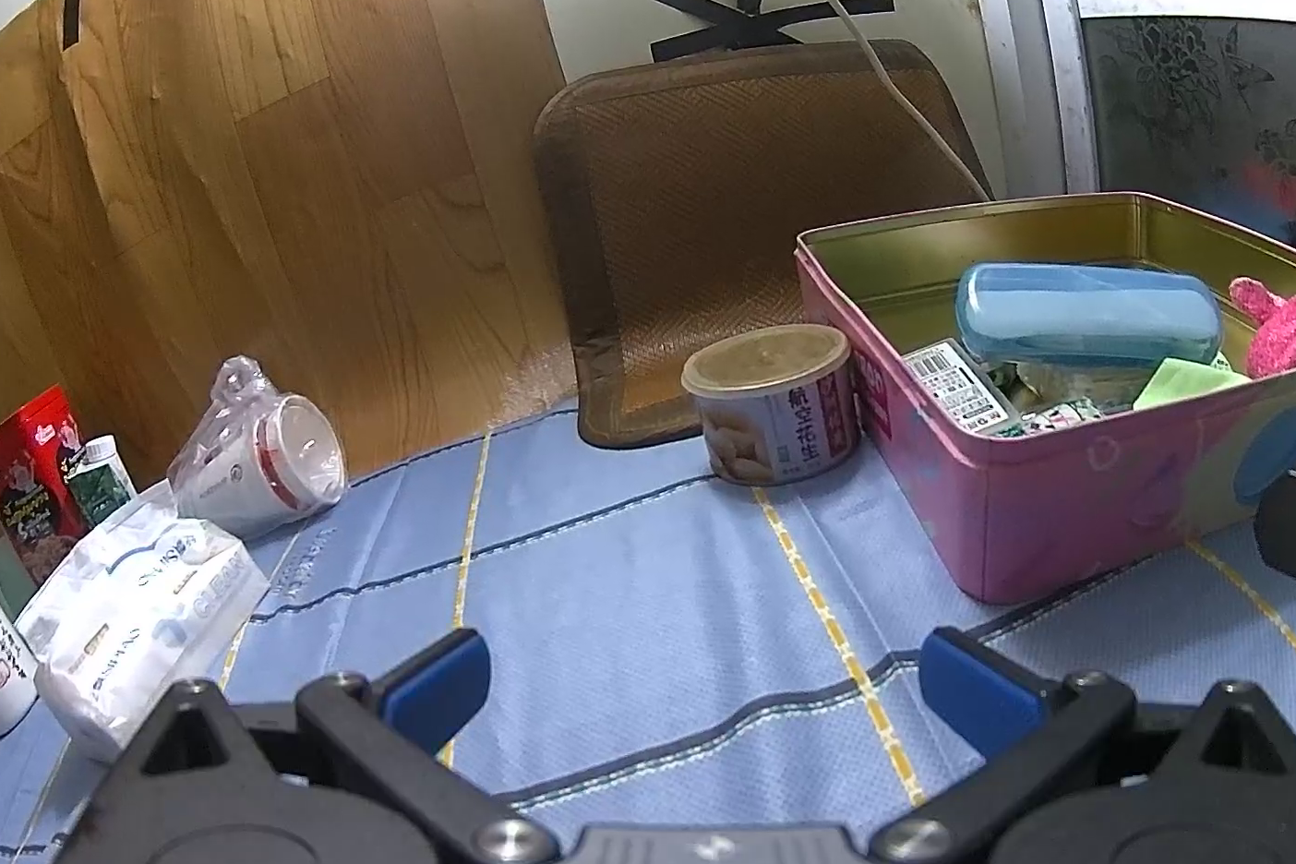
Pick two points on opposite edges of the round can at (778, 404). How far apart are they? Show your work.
Physical span ≈ 7.5 cm
Edges: (699, 420), (853, 390)
Span in pixels = √((853 - 699)² + (420 - 390)²) = 157 px
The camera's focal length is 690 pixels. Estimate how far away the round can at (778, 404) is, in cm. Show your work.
Distance from the camera = focal length × physical span / span in pixels = 690 × 7.5 / 157 = 33.0 cm
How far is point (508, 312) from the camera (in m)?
0.514
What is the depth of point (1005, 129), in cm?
56.8
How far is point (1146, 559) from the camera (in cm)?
23.2
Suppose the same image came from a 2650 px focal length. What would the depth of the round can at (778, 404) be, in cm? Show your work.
Distance from the camera = focal length × physical span / span in pixels = 2650 × 7.5 / 157 = 126.6 cm
